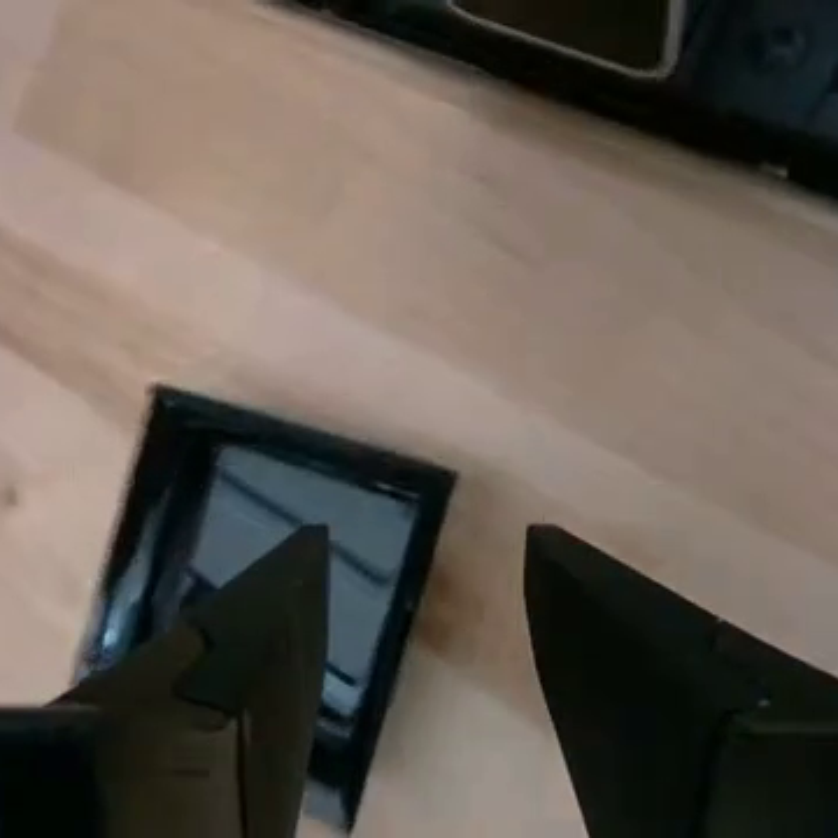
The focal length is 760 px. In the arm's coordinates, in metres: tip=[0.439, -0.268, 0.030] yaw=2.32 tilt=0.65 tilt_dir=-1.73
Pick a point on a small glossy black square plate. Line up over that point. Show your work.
Small glossy black square plate: pixel (243, 476)
Spot straight below the gripper: (490, 554)
Gap right in the image ≈ -0.047 m
Gap up in the image ≈ 0.015 m
Image right, in the arm's axes = (cos(yaw), sin(yaw)) = (cos(2.32), sin(2.32)) = (-0.681, 0.732)
Image up, in the arm's axes = (-sin(yaw), cos(yaw)) = (-0.732, -0.681)
Move = gap right × image right + gap up × image up = -0.047 × (-0.681, 0.732) + 0.015 × (-0.732, -0.681) = (0.021, -0.045) m
New position = tip + move = (0.439, -0.268) + (0.021, -0.045) = (0.460, -0.313) m
Distance to move = √(0.021² + (-0.045)²) = 0.050 m
Lined up already (within 0.02 m)? 0.050 ≥ 0.02, so no
